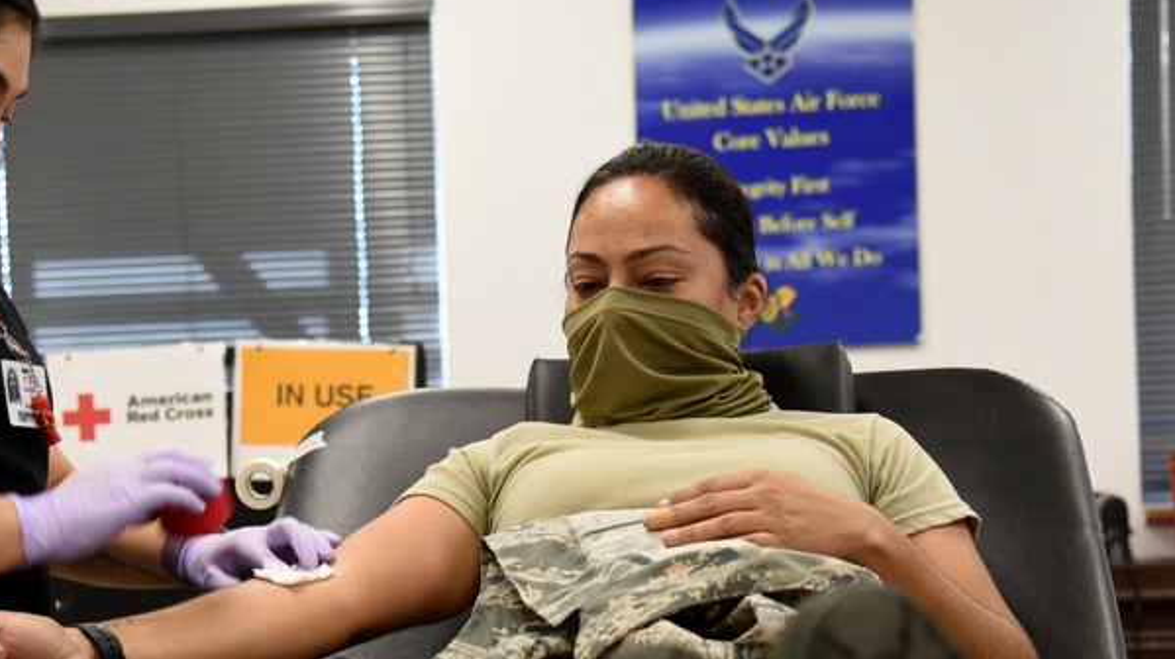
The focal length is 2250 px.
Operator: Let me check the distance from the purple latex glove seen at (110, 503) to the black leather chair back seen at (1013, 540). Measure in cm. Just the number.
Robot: 77
